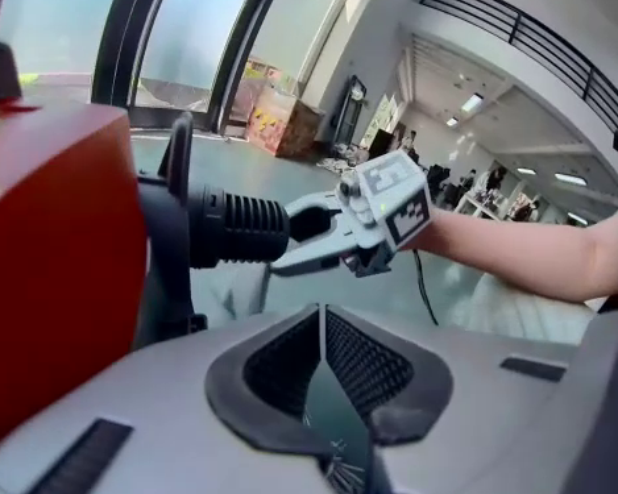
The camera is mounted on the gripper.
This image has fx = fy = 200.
I'd like the distance from the camera to point (244, 70). Round it. Tell me briefly.
Estimated at 46 inches.

Tell me: point (361, 82) or point (243, 185), which is nearer the camera? Tell me briefly.
Pretty sure it's point (243, 185).

Distance to point (216, 146) exceeds distance to point (374, 195) by how much? Round it. Tell me briefly.
Point (216, 146) sits 37 inches further back.

Please report the distance between the lens and point (447, 82). Round it. Tell me briefly.
Roughly 105 inches.

Say the depth of point (243, 203). Round it. Tell me briefly.
About 5 inches from the camera.

